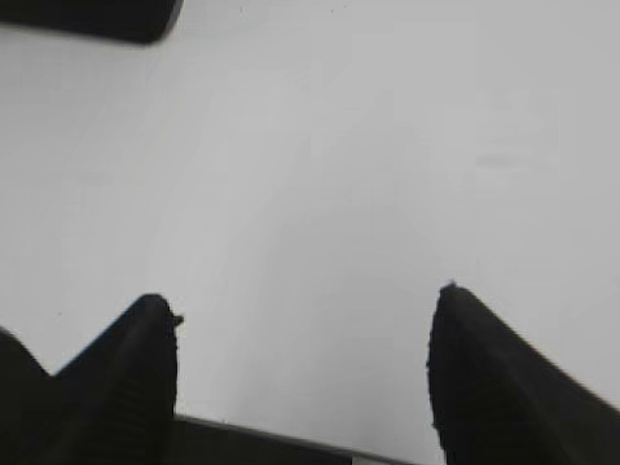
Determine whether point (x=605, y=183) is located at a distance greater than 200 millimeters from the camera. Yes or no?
Yes
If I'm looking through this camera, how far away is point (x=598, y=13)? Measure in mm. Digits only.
451
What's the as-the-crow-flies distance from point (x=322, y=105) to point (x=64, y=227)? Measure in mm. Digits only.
170
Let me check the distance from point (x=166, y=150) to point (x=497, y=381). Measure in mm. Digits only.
317
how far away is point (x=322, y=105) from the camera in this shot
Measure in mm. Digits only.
400
